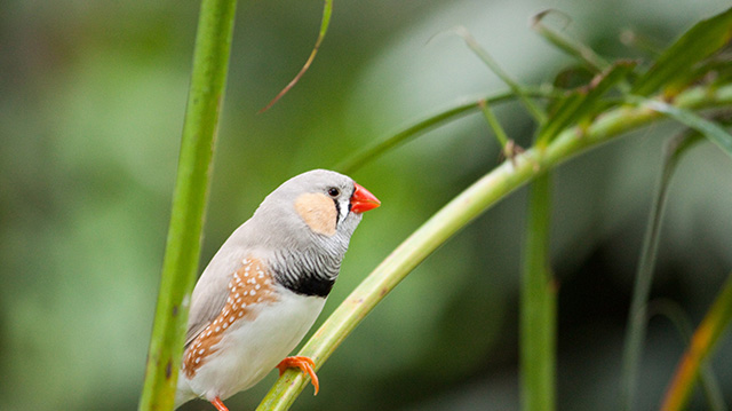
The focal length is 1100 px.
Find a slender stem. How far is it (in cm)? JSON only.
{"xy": [494, 124], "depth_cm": 28.8}
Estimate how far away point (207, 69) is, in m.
0.187
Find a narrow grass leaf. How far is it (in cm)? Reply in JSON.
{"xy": [426, 127], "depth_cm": 28.8}
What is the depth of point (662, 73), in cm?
30.8
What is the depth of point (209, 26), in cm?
18.7
